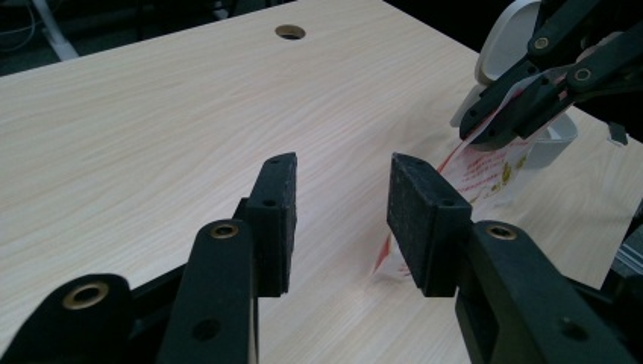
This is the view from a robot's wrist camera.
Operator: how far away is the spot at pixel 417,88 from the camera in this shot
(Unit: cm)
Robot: 48.0 cm
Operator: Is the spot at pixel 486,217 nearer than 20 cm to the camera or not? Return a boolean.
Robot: false
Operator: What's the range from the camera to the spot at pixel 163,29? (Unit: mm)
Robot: 1289 mm
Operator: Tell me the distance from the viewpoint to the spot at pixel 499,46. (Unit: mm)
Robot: 294 mm
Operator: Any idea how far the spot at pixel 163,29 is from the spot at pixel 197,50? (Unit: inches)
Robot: 40.5 in
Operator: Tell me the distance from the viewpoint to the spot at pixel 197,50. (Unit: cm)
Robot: 46.1 cm
